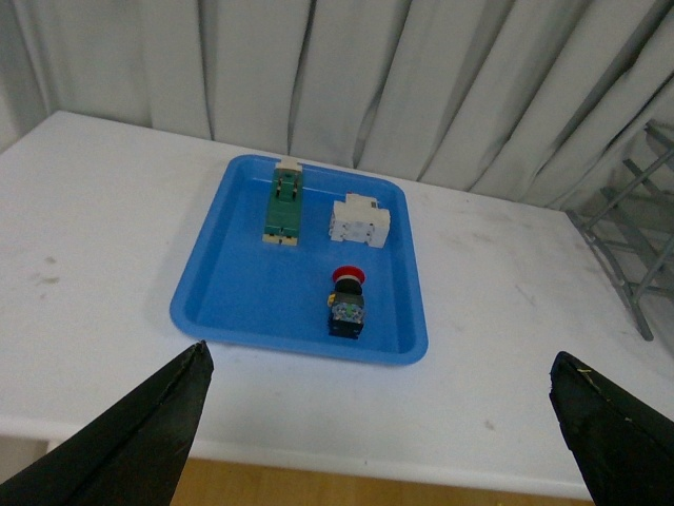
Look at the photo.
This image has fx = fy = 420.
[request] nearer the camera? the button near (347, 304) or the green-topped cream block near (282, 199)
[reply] button
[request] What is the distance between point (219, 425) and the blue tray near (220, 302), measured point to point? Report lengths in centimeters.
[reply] 13.6
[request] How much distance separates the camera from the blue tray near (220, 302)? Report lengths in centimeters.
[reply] 45.2
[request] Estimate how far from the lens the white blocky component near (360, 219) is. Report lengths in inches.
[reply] 21.5
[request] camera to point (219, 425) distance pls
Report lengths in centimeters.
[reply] 36.1
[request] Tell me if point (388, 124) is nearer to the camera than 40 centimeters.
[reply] No
